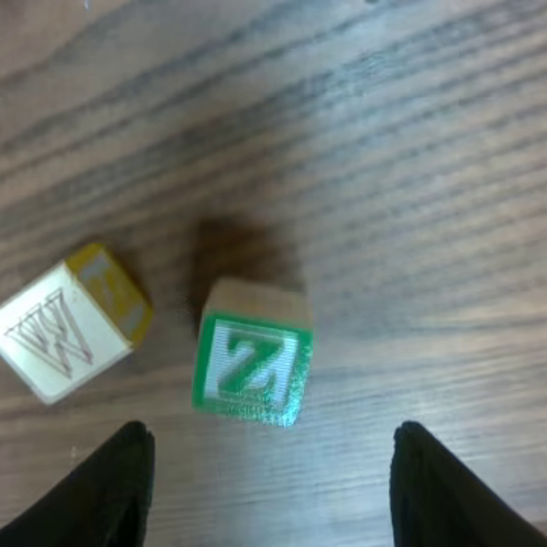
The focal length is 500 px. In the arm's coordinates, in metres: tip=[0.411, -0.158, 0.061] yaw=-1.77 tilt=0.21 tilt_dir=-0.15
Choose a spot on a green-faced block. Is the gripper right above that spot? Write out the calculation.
Green-faced block: pixel (256, 321)
Where the gripper would land: (264, 366)
Gap right in the picture: about -0.001 m
Gap up in the picture: about 0.012 m
Picture right, in the arm's axes = (cos(yaw), sin(yaw)) = (cos(-1.77), sin(-1.77)) = (-0.198, -0.980)
Picture up, in the arm's axes = (-sin(yaw), cos(yaw)) = (0.980, -0.198)
Move = gap right * picture right + gap up * picture up = -0.001 * (-0.198, -0.980) + 0.012 * (0.980, -0.198) = (0.012, -0.001) m
Target = tip + move = (0.411, -0.158) + (0.012, -0.001) = (0.423, -0.159) m
Distance to move = sqrt(0.012^2 + (-0.001)^2) = 0.012 m
Lined up (within 0.02 m)? 0.012 < 0.02, so yes
